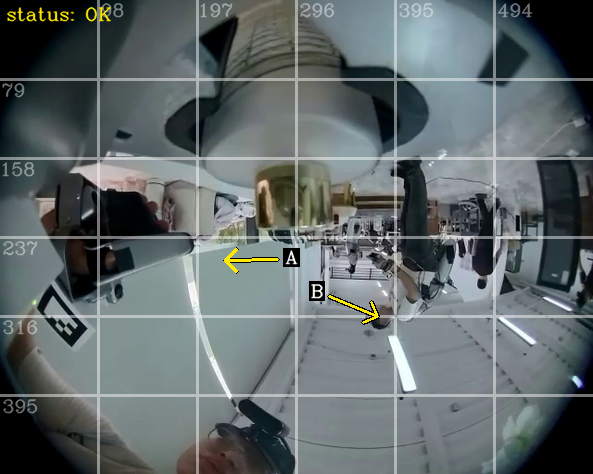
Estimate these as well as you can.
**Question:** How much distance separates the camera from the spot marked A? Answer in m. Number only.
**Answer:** 1.05

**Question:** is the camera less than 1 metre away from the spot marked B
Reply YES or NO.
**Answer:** NO.

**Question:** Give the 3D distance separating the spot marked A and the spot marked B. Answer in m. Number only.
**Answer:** 1.57

